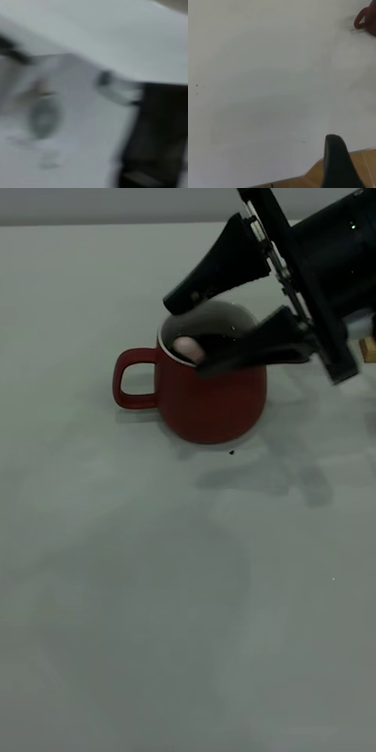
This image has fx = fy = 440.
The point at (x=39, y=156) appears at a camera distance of 278 cm.
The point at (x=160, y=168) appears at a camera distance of 133 cm.
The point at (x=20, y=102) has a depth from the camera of 264 cm.
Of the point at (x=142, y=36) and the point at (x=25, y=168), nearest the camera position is the point at (x=142, y=36).
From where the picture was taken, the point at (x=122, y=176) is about 134 cm away.
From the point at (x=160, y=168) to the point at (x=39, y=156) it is 155 cm.
